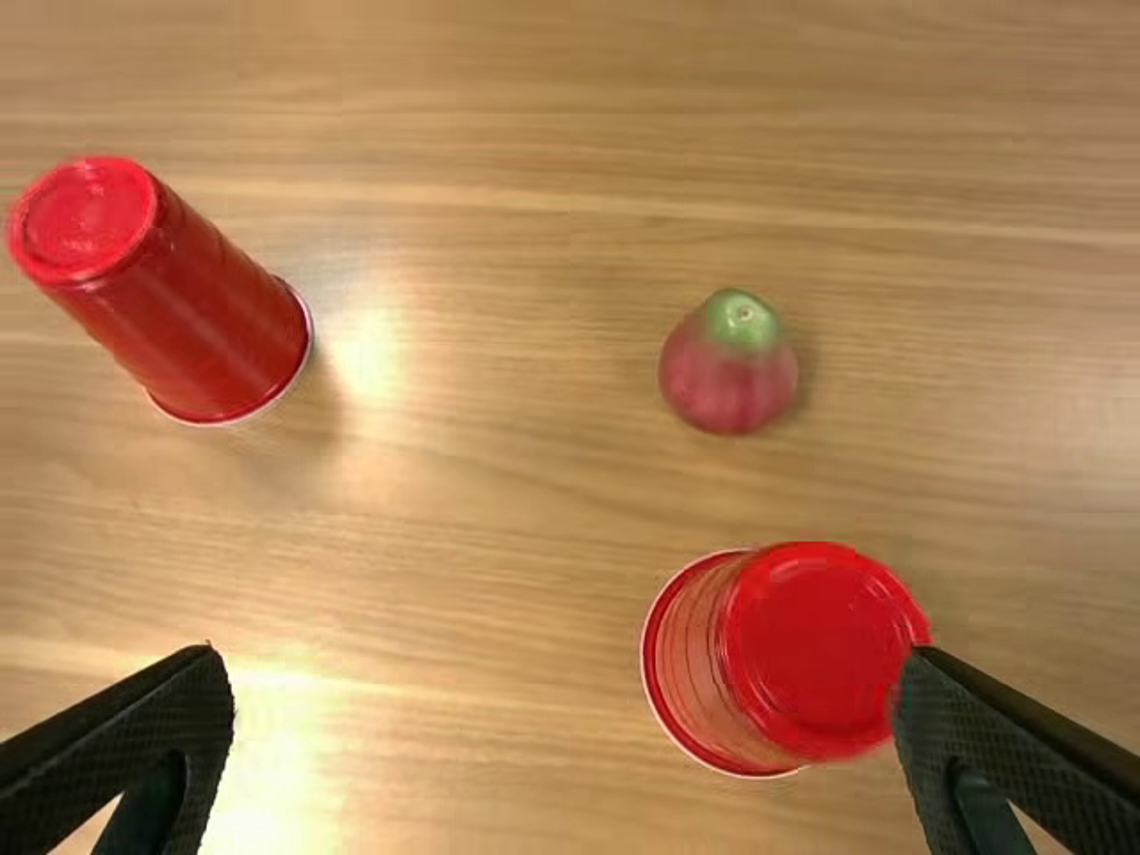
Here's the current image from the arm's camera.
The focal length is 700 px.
Query: Given the red cup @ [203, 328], is the small red fruit @ [731, 369] left or right of it in the image?
Result: right
Query: Is the gripper opening of 150 mm too narrow to fit around the red cup? Reply YES or NO.
Result: NO.
